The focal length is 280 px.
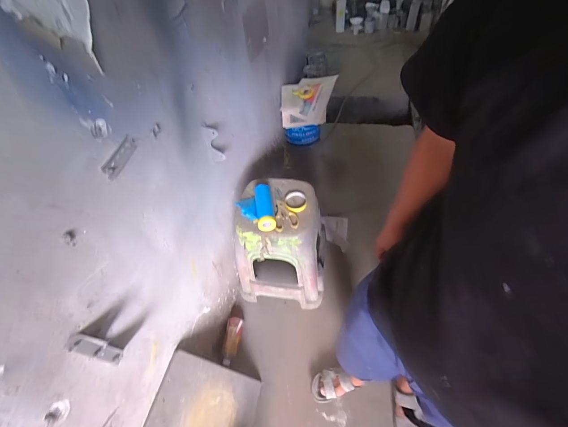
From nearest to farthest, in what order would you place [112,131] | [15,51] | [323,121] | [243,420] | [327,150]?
[15,51] < [112,131] < [243,420] < [323,121] < [327,150]

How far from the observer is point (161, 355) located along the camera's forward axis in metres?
0.806

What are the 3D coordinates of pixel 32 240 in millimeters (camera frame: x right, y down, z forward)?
(-391, 42, 432)

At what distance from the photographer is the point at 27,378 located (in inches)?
17.55

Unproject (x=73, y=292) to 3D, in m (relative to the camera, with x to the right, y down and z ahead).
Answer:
(-0.384, 0.143, 0.509)

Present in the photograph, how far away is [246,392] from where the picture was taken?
42.40 inches

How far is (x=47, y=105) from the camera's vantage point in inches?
17.10

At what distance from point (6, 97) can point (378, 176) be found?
90.00 inches

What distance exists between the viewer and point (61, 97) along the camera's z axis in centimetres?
45.5

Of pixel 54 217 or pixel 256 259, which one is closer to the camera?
pixel 54 217

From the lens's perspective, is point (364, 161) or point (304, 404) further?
point (364, 161)

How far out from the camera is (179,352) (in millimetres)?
887

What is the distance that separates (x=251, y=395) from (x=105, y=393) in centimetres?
64.0

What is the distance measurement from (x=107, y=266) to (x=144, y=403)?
0.431 meters

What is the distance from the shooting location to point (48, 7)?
0.423 meters

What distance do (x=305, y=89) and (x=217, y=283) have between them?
152.7 cm

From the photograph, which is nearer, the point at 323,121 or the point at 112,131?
the point at 112,131

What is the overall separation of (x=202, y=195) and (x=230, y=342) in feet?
2.131

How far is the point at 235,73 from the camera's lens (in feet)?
5.075

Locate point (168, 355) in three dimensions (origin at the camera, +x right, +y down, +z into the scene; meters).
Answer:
(-0.349, 0.428, 0.843)

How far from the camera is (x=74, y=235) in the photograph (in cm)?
49.7

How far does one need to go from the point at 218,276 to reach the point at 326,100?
4.737 ft

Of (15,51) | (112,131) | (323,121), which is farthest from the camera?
(323,121)
